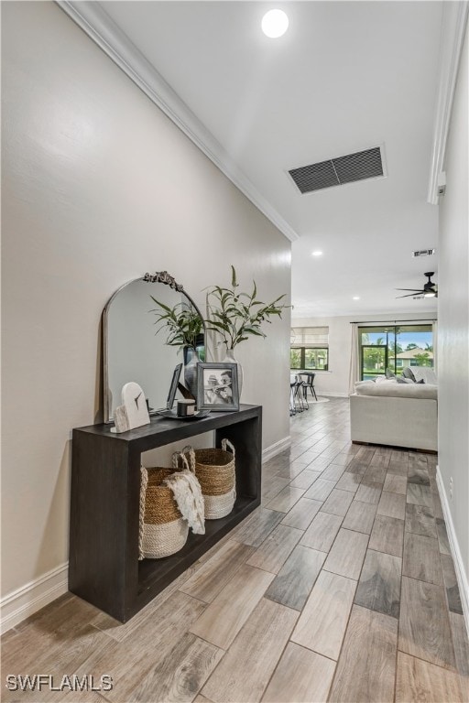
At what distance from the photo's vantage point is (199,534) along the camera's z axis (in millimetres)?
1844

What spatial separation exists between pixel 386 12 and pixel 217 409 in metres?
2.27

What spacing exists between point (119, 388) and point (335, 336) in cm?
953

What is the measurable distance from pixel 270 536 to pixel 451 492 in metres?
1.09

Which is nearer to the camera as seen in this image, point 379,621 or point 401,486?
point 379,621

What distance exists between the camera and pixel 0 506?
4.25 feet

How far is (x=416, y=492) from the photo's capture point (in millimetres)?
2738

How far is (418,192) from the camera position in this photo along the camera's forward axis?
10.9ft

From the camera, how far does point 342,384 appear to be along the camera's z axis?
33.9 ft

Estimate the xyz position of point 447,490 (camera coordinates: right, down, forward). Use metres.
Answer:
(1.40, 0.91, 2.25)

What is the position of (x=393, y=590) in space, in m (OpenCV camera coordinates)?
(0.73, 1.10, 1.57)

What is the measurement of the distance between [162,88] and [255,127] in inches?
27.7

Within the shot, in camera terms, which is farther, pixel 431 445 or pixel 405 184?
pixel 431 445

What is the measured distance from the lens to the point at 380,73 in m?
1.99

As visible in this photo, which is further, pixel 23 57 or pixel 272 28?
pixel 272 28

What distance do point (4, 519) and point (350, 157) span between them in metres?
3.26

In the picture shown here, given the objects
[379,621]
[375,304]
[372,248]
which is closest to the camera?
[379,621]

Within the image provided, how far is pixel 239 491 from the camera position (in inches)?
98.6

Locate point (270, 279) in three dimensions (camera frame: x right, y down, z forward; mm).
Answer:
(394, -783, 3711)

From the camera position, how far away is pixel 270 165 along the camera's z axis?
2.91 m

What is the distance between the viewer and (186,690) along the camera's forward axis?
42.6 inches

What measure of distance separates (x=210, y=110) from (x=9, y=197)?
1584 millimetres

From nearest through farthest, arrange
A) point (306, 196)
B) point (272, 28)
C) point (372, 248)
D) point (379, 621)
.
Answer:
point (379, 621) → point (272, 28) → point (306, 196) → point (372, 248)
